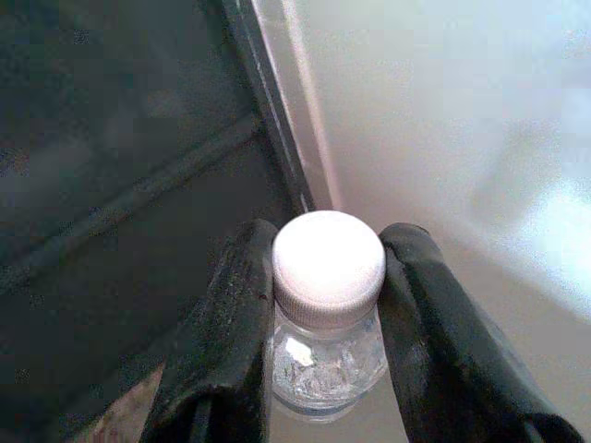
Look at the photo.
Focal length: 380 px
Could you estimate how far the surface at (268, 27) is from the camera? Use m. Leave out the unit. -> 0.632
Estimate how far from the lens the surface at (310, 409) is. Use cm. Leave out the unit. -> 11.1
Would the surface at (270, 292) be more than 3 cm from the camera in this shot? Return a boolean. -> true
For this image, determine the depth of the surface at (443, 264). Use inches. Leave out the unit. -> 2.9
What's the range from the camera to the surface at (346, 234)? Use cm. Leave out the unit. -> 8.9
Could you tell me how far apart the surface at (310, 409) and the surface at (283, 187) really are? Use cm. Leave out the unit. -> 82.6
